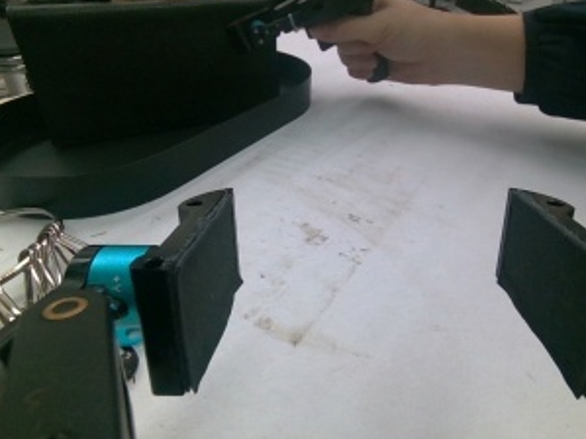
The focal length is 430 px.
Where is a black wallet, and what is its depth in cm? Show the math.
Pixel: (140, 69)
Edges: (29, 77), (275, 66)
Size in the image = √((275 - 29)² + (77 - 66)²) = 246 px
True size ≈ 18.4 cm
Depth = focal length × true size / size in the image = 430 × 18.4 / 246 = 32.2 cm
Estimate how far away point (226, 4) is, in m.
0.34
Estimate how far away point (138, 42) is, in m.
0.32
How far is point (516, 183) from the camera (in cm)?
31.3
